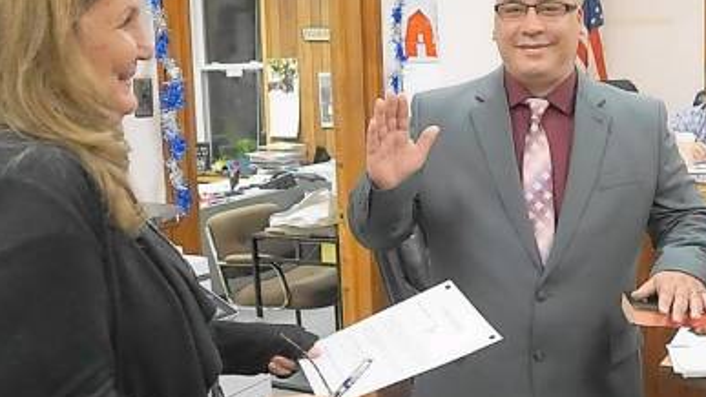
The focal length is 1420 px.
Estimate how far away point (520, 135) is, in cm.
290.6
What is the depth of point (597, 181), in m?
2.84
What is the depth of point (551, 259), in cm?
281.4
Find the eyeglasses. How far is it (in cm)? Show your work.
Location: (537, 6)
Opposite edges: (495, 10), (577, 6)
Span in pixels = √((577 - 495)² + (10 - 6)²) = 82 px
Real span ≈ 16.7 cm
Depth = focal length × real span / span in pixels = 1420 × 16.7 / 82 = 289.2 cm
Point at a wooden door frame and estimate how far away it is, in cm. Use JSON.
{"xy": [345, 40], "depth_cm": 476.1}
